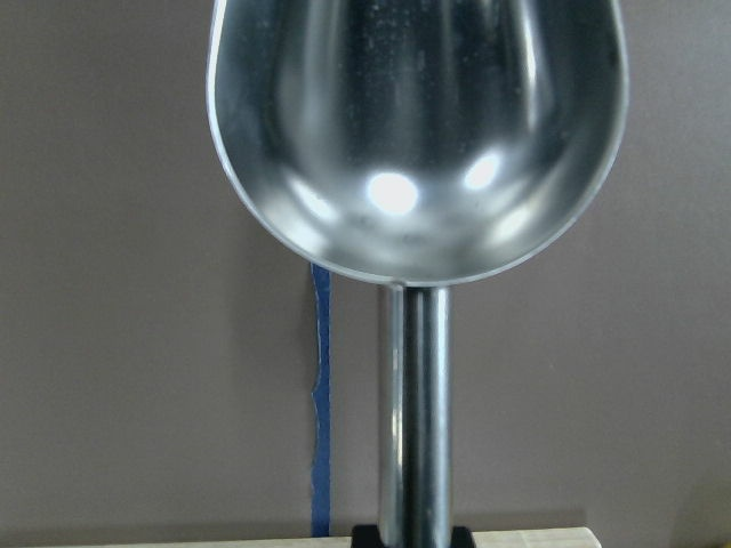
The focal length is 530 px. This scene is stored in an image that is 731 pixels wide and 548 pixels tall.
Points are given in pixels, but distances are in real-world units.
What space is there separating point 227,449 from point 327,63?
0.677 feet

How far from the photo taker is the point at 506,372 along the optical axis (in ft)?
0.917

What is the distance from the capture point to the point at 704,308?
28.0 cm

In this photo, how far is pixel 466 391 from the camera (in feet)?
0.918

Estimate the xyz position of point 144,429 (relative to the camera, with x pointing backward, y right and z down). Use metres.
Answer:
(-0.273, -0.115, 0.081)

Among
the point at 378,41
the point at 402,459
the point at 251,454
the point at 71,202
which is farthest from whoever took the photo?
the point at 251,454

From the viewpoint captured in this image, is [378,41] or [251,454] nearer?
[378,41]

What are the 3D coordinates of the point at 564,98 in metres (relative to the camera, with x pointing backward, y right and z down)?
(-0.148, 0.056, -0.049)

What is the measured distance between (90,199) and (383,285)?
19.2cm

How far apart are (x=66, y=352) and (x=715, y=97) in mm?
348

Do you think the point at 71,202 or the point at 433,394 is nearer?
the point at 433,394

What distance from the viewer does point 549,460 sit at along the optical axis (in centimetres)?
28.9

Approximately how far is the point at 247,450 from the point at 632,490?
0.214m

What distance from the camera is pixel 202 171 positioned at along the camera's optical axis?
0.254 metres

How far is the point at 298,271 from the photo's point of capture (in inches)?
10.41

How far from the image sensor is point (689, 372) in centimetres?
28.6

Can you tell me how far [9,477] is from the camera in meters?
0.272

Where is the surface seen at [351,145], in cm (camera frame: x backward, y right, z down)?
(-15.5, -0.5, -3.7)

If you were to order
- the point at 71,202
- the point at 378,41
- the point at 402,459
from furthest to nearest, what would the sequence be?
the point at 71,202 > the point at 378,41 > the point at 402,459

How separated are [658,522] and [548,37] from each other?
0.924 feet

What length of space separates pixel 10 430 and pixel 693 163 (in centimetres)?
37.3

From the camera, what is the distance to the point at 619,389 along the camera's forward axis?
28.5cm

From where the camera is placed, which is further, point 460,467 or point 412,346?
point 460,467
